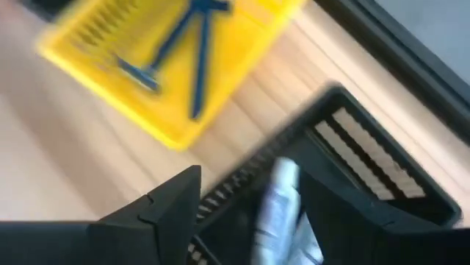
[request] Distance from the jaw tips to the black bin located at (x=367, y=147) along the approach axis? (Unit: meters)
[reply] 0.055
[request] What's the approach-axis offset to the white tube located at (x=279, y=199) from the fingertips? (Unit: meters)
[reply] 0.035
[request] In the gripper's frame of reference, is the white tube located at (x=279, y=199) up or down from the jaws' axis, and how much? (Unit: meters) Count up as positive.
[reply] -0.038
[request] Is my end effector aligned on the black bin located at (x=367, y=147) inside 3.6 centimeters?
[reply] no
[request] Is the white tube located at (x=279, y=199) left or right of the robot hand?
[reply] right
